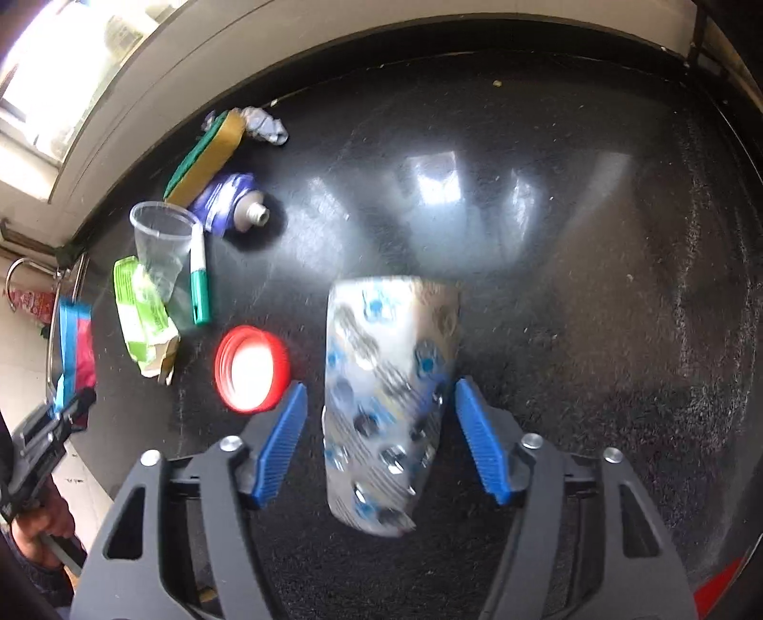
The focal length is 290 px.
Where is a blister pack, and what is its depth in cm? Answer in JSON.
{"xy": [389, 406], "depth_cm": 9.5}
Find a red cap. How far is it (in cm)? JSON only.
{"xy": [252, 367], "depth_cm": 16.4}
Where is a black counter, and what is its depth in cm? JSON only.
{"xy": [572, 238], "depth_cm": 13.4}
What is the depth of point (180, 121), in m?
0.251
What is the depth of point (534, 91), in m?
0.159
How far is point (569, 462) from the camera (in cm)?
6.8
